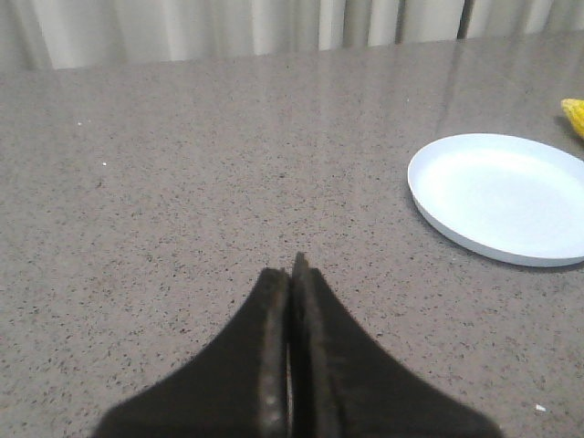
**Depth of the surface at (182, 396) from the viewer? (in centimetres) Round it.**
6

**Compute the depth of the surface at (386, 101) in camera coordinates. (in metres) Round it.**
0.60

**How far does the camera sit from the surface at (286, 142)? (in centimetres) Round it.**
51

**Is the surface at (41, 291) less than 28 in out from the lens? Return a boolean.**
True

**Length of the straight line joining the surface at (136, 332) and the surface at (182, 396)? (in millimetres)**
274

